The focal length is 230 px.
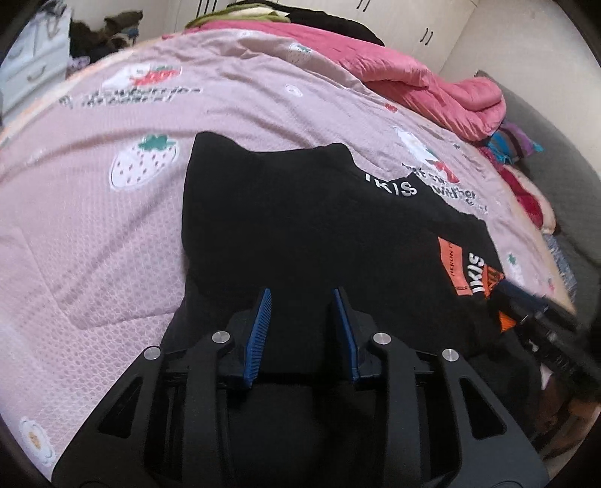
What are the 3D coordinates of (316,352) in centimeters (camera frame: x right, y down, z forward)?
(0.8, 6.0, 11.2)

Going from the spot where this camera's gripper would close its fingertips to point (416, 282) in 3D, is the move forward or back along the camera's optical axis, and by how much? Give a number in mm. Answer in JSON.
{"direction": "forward", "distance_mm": 36}

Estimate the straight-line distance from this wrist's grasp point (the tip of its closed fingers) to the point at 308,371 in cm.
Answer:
4.2

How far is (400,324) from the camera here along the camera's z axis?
138 mm

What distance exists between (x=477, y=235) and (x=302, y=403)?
0.31 meters

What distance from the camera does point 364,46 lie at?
567mm

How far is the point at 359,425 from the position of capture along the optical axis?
0.307 ft

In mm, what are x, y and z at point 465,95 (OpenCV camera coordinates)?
(971, -849, 901)

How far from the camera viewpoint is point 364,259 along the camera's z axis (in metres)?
0.16

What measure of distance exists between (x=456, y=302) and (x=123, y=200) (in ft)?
0.94

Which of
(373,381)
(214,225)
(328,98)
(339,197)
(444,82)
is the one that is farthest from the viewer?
(444,82)

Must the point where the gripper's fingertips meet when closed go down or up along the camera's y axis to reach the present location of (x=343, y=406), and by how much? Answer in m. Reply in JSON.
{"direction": "down", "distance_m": 0.057}

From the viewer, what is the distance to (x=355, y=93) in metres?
0.51

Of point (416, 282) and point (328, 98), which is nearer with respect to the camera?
point (416, 282)

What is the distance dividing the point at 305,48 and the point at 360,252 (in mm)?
536

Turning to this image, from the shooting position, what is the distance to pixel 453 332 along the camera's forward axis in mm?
149

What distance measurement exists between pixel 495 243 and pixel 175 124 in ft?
1.69

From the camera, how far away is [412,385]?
0.171 feet

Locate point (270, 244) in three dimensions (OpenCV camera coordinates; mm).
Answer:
(-18, 3, 137)

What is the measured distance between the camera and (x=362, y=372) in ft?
0.21

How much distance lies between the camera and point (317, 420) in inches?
3.64

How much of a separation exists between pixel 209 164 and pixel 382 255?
145 millimetres

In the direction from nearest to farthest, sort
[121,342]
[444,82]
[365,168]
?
[121,342] → [365,168] → [444,82]

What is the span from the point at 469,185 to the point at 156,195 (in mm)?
567

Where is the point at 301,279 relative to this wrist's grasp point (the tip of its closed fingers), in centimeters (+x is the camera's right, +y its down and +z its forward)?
(0.1, -1.2, 0.2)

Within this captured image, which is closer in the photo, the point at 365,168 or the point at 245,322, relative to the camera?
the point at 245,322

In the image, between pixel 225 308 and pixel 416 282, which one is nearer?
pixel 225 308
